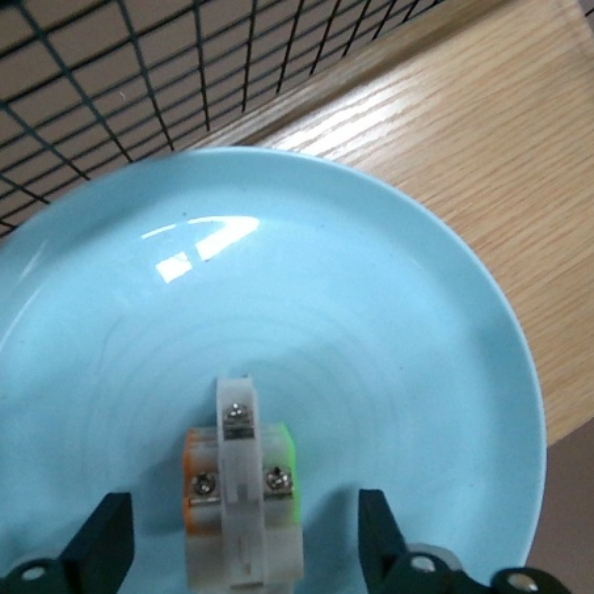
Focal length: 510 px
Which side would I find the plate located at (51, 354) on relative to my fingers, left or right? Reply in plain English.
In this image, the plate located at (51, 354) sits on the gripper's left.
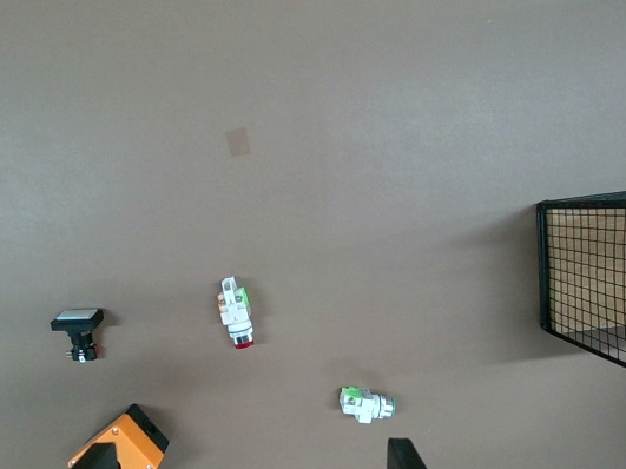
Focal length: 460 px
Which side would I find the red button located at (235, 312) on relative to my fingers, left or right? Reply in plain English.
In this image, the red button located at (235, 312) sits on the gripper's left.
